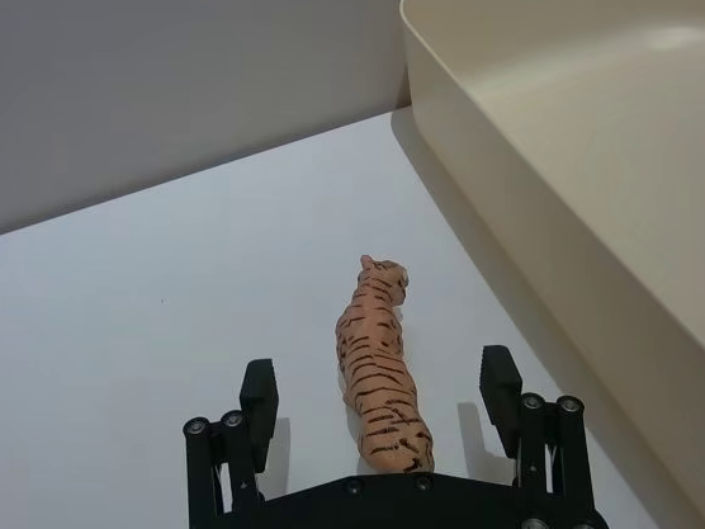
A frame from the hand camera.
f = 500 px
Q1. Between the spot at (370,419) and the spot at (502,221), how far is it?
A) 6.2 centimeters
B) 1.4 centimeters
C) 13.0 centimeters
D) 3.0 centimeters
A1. C

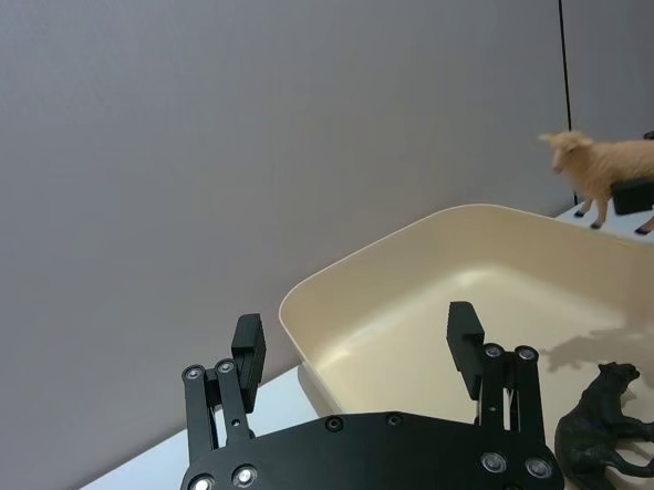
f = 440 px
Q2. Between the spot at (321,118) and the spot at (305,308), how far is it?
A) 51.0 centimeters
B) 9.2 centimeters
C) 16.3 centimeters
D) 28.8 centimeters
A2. C

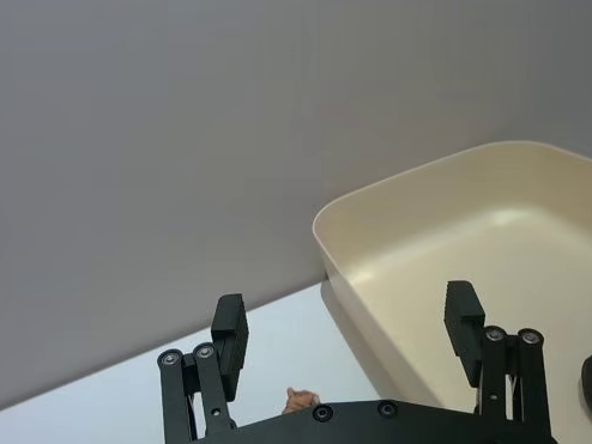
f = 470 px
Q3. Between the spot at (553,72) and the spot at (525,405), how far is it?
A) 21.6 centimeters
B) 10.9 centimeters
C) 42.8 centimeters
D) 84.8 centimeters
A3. C

